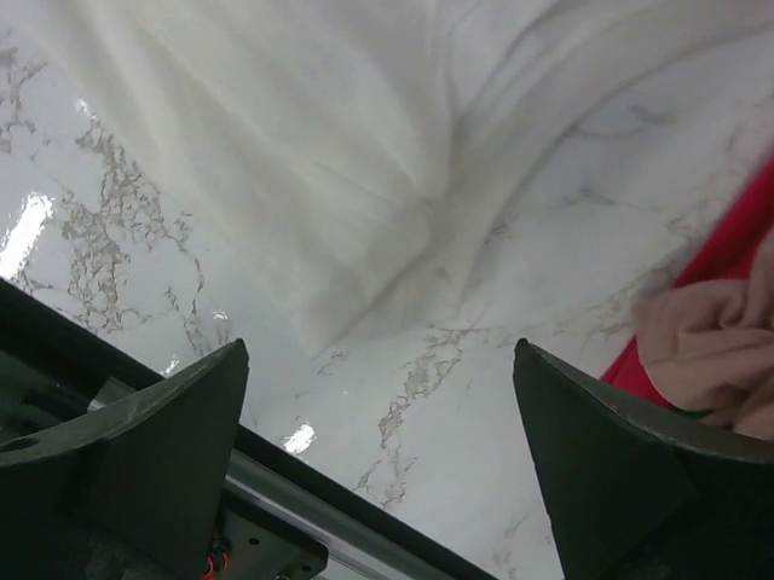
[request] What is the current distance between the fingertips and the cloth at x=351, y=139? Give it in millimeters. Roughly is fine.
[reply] 84
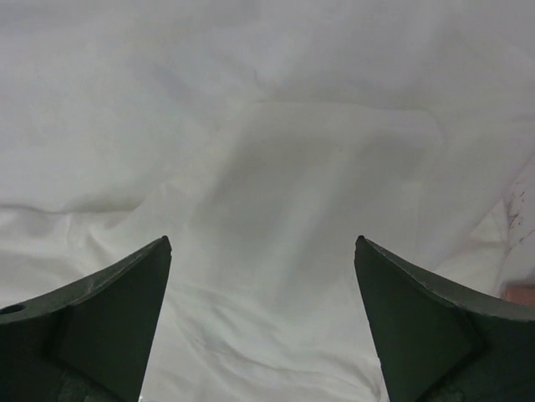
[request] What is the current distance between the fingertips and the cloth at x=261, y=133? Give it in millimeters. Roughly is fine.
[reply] 63
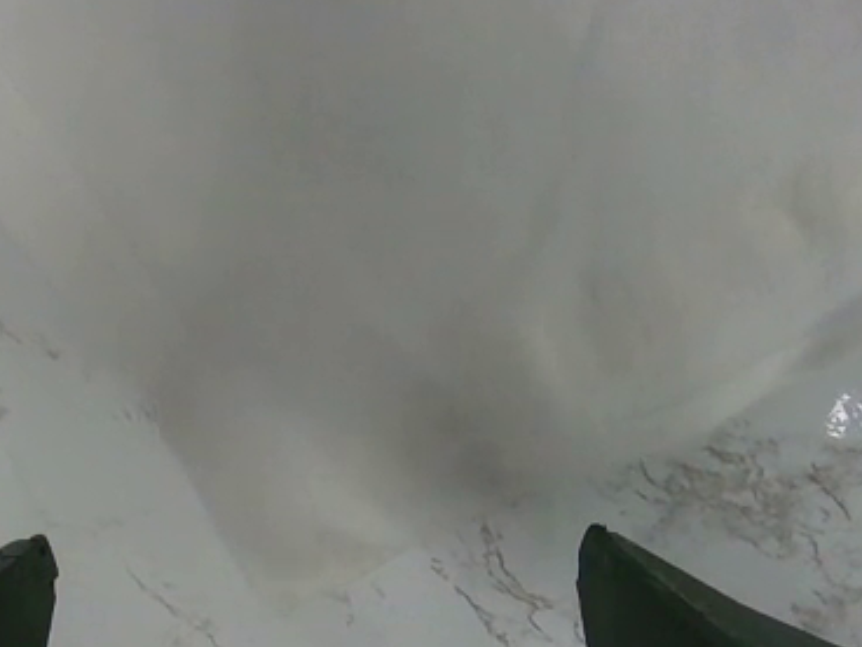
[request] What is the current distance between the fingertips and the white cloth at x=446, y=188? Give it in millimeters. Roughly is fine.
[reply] 62
